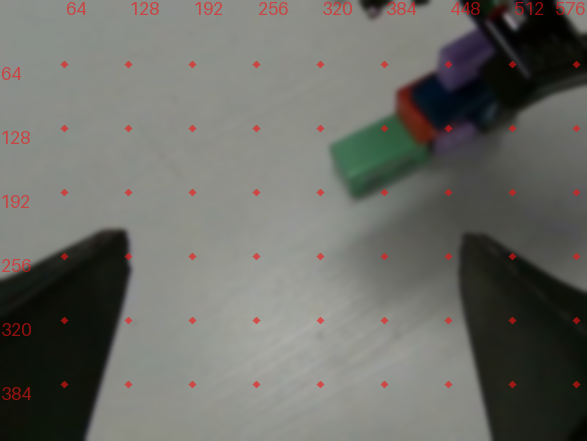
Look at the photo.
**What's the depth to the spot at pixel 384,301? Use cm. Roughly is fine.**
39 cm

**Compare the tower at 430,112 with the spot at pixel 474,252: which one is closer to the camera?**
The spot at pixel 474,252

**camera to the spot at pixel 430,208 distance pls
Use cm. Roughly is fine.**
40 cm

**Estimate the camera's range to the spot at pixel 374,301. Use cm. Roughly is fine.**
39 cm

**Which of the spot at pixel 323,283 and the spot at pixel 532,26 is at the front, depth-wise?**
The spot at pixel 532,26

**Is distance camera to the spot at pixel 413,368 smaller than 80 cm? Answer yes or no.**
Yes

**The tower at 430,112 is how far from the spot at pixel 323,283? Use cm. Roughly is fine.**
13 cm

